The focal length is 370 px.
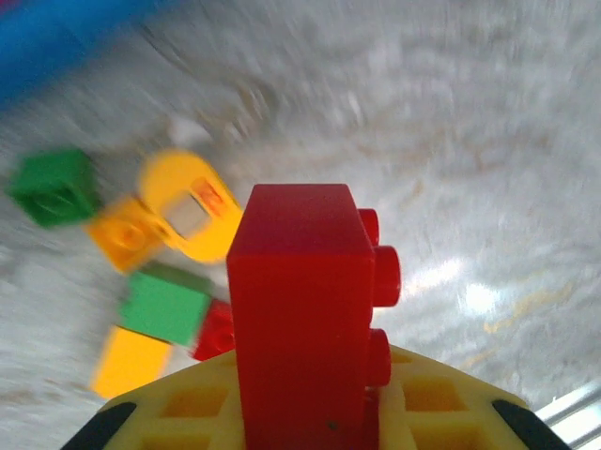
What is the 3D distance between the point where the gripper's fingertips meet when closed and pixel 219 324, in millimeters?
133

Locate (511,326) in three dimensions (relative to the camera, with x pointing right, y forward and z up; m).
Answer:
(0.151, 0.268, -0.074)

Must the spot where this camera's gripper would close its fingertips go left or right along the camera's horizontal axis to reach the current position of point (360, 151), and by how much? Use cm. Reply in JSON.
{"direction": "right", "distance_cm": 3.4}

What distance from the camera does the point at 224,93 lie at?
221mm

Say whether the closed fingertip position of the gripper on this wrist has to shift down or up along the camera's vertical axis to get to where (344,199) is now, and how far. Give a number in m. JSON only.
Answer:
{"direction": "up", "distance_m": 0.040}

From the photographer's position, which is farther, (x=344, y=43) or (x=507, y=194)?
(x=507, y=194)

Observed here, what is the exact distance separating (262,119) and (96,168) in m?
0.102

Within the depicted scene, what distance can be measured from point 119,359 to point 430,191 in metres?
0.214

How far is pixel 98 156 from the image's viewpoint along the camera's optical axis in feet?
0.704

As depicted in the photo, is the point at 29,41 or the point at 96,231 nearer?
the point at 29,41

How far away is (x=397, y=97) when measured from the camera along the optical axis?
23.7cm

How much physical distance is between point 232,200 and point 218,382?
14.0cm

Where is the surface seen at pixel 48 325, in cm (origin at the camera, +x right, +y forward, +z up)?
(-15.5, 22.0, -6.1)

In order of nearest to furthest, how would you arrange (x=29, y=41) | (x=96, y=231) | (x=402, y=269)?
(x=29, y=41) < (x=96, y=231) < (x=402, y=269)

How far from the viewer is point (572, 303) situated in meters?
0.273

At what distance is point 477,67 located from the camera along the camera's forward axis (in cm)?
24.3

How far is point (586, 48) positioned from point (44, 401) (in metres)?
0.426

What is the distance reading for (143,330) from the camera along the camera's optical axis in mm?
198

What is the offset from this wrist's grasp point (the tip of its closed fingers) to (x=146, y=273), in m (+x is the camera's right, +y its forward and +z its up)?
(-0.088, 0.108, 0.009)

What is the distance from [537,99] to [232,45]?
0.682 feet

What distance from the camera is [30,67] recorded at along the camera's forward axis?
0.178 meters

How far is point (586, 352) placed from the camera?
280mm

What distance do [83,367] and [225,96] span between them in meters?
0.189

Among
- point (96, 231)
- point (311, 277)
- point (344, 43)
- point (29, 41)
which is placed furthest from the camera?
point (344, 43)

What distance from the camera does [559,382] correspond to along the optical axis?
0.279 meters

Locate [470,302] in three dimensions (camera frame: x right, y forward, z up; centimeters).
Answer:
(11.7, 26.0, -5.5)
